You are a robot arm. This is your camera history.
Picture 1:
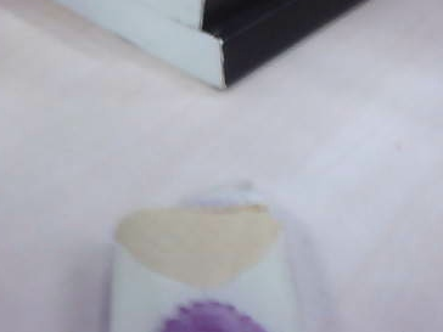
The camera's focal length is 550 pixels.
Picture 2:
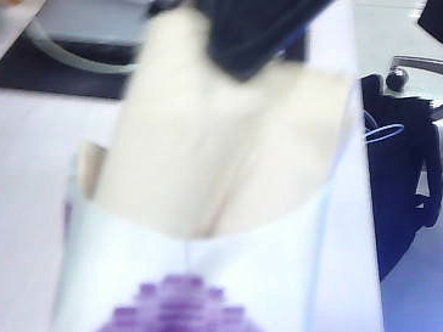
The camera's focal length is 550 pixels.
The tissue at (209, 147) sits 10 cm from the camera.
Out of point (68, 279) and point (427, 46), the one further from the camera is point (427, 46).
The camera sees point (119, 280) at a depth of 8 cm.
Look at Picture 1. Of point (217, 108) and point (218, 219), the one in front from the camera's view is point (218, 219).
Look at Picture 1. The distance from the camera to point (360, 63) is 29 cm.
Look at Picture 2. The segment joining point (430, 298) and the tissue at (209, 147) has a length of 118 cm.
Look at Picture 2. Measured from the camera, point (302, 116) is 10 cm away.
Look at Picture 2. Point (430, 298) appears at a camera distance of 116 cm.
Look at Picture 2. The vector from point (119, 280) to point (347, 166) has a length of 33 cm.
